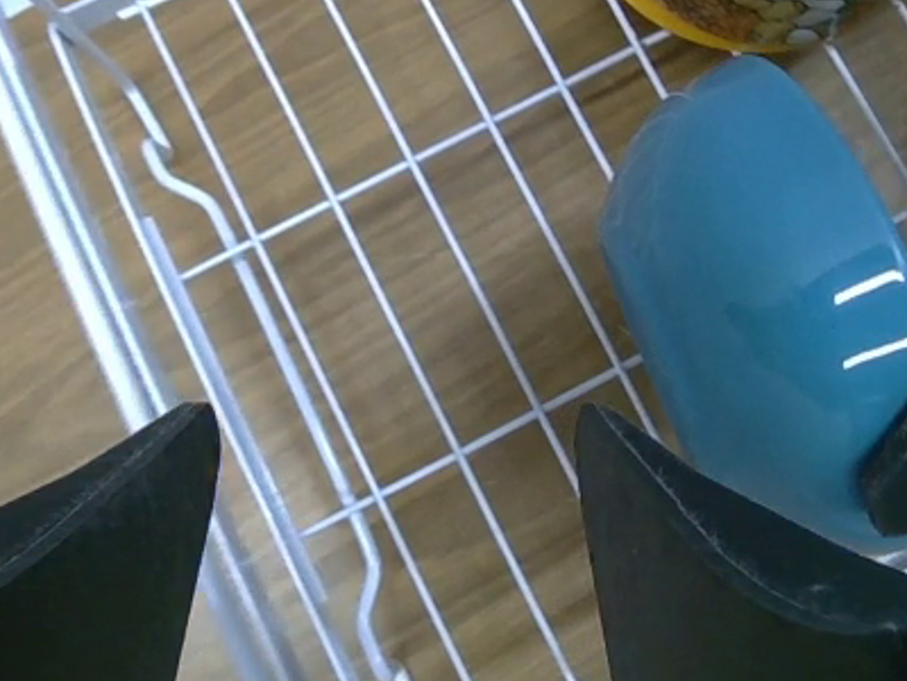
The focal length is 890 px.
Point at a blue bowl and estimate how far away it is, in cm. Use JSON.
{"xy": [774, 296], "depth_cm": 15.6}
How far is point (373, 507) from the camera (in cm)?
30.4
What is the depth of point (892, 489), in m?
0.15
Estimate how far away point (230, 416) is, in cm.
25.5
